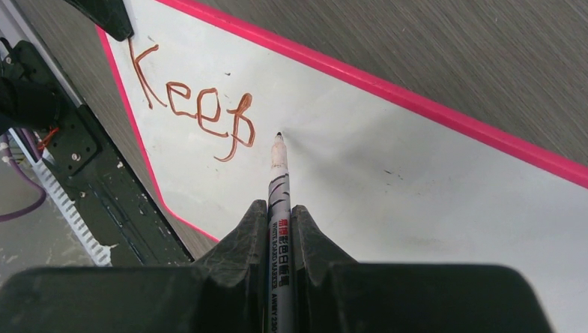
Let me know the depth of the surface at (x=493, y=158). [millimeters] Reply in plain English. Relative to the camera, the surface at (x=493, y=158) sits at a depth of 135 mm.
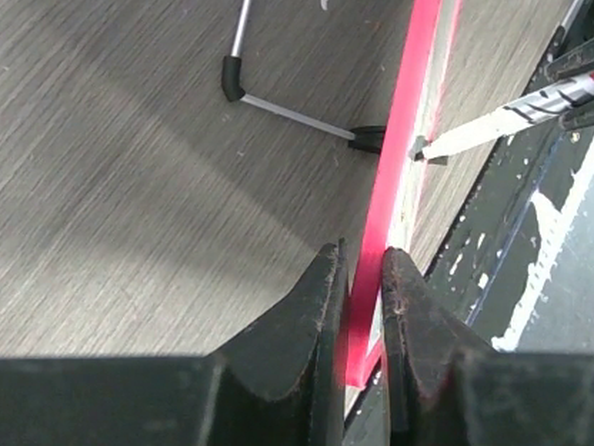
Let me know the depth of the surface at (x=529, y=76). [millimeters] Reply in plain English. Relative to the camera, the surface at (x=529, y=76) sits at a depth of 518 mm.
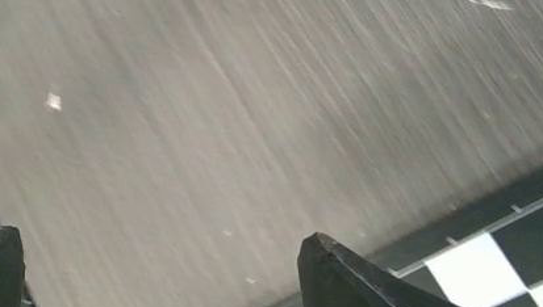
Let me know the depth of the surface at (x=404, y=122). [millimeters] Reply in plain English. Relative to the camera, the surface at (x=404, y=122) sits at a depth of 349 mm.
